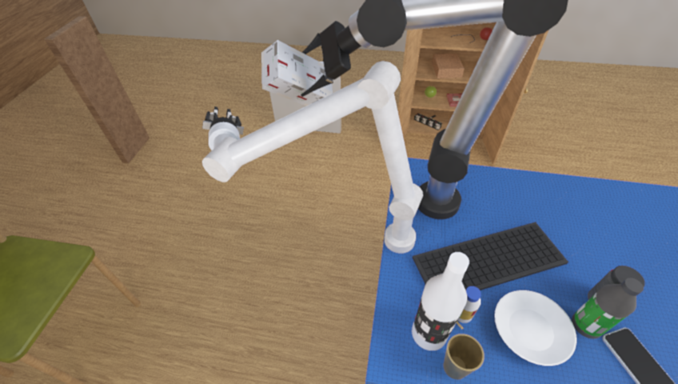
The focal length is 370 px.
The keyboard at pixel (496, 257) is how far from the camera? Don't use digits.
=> nine hundred fifteen millimetres
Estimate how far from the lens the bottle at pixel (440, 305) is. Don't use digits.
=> six hundred forty-five millimetres
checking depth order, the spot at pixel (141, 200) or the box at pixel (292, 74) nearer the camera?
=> the box at pixel (292, 74)
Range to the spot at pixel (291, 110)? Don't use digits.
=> two thousand five hundred twenty-five millimetres
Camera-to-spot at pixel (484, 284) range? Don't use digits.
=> eight hundred seventy millimetres
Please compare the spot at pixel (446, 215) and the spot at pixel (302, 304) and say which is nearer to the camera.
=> the spot at pixel (446, 215)
